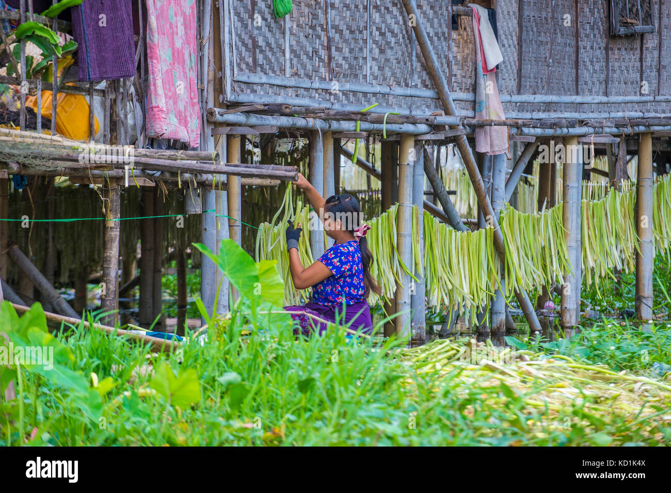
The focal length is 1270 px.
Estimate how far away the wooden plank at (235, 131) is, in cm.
989.8
